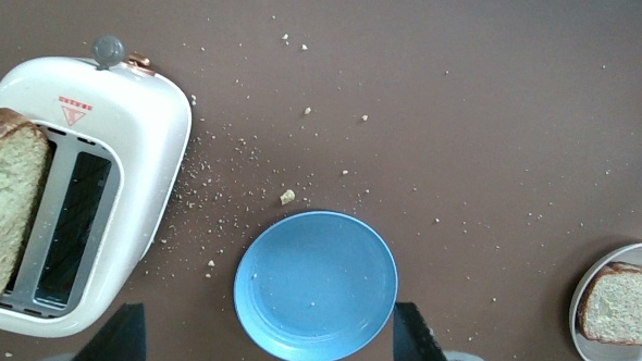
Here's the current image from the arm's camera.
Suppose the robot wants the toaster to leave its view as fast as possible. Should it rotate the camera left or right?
right
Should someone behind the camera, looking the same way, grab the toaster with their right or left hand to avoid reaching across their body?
left
